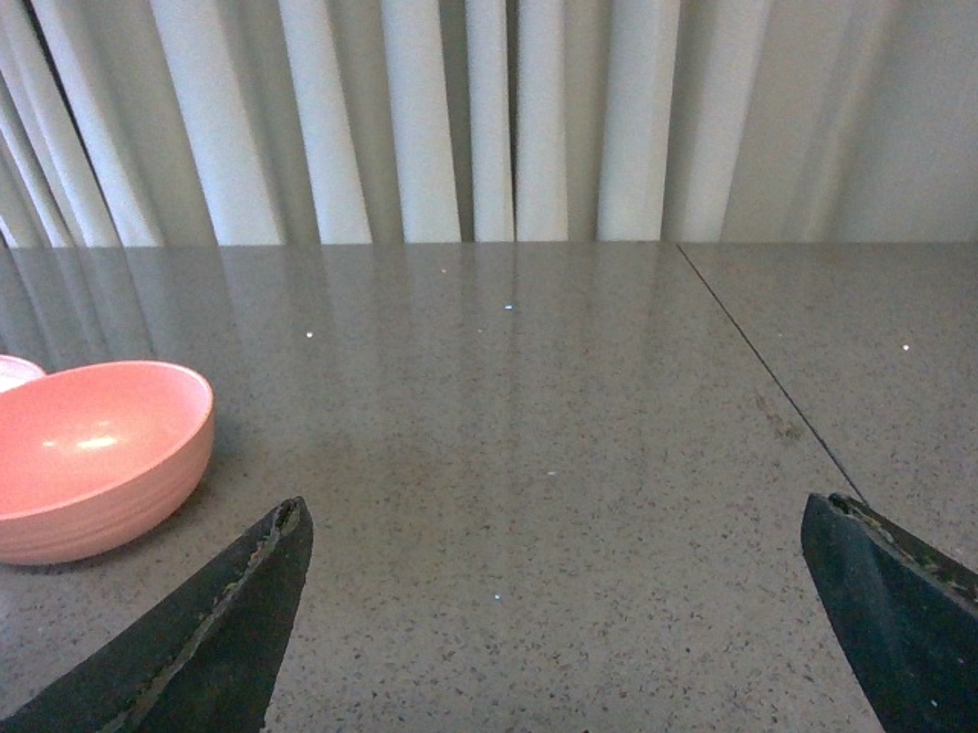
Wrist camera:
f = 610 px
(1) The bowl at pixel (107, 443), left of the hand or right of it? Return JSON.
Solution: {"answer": "left"}
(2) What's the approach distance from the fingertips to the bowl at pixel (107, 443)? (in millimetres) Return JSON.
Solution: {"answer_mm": 215}
